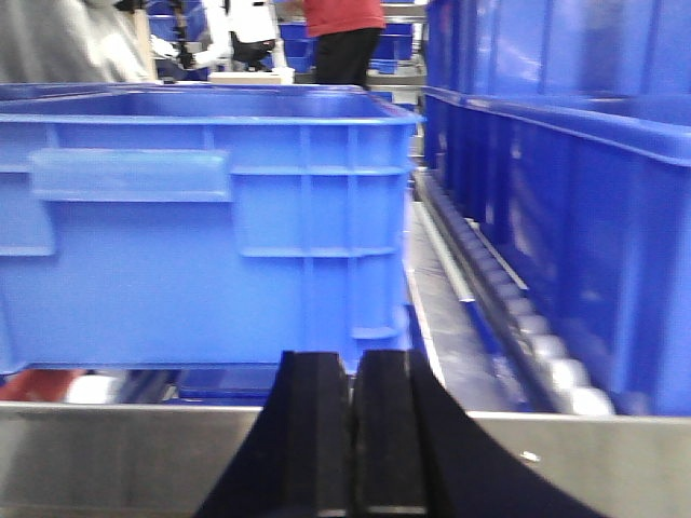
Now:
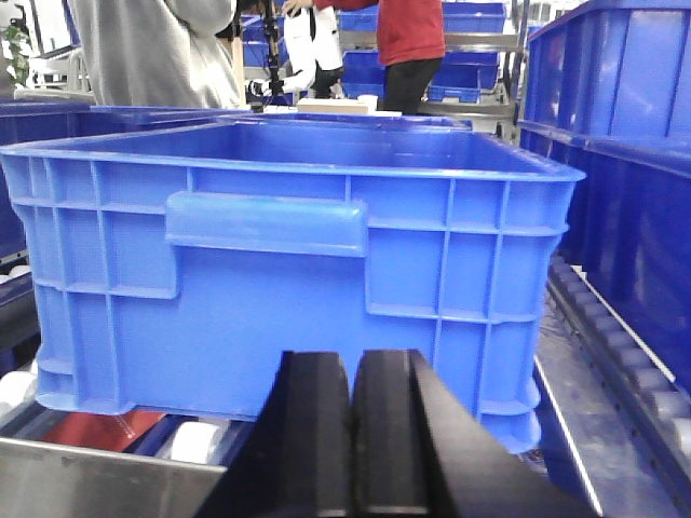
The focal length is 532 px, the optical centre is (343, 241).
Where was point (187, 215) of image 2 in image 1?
[51, 170]
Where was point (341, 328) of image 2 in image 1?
[220, 272]
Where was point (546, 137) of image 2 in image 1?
[440, 100]
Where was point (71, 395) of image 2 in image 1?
out of view
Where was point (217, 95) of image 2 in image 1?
[121, 69]
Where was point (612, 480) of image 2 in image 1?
[461, 382]
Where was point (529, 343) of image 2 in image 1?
[393, 274]
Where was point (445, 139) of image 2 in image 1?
[339, 102]
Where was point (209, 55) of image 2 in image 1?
[109, 27]
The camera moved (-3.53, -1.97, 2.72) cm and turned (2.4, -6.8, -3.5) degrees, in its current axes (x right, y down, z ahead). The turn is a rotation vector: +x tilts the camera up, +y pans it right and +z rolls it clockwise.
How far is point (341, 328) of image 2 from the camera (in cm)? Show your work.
In image 1: (220, 272)
Lens distortion: small
With the camera's turn undone = (220, 272) rotated by (-2.4, 6.8, 3.5) degrees = (282, 288)
Shift in x = 282 − 341 = -59 px
Pixels from centre = 282 − 343 = -61 px
Depth = (focal length × move right − pixels from centre × move ahead) / shift = (532 × (-3.53) − (-61) × 2.72) / (-59) = (-1877.96 − (-165.92)) / (-59) = -1712.04 / (-59) = 29.0 cm
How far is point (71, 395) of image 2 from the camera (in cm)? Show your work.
In image 1: out of view, so can't triangulate
Estimated depth ≈ 32.8 cm
